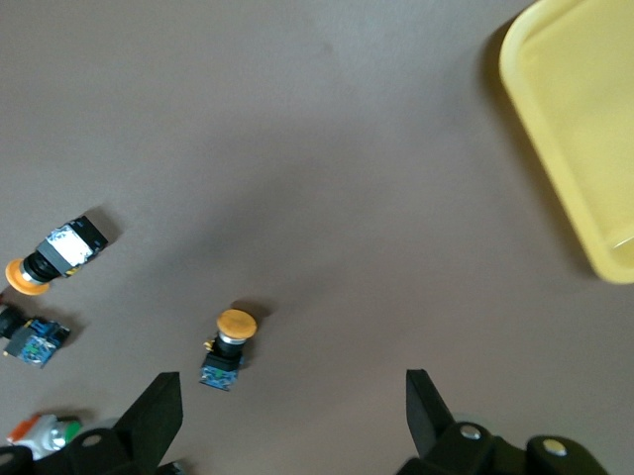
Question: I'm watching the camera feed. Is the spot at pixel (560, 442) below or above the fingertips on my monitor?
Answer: below

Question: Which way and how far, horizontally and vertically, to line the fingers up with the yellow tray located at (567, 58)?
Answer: 21.5 cm right, 18.9 cm up

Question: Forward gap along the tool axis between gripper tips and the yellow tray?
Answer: approximately 16.8 cm

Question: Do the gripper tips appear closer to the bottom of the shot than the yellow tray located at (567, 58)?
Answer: yes

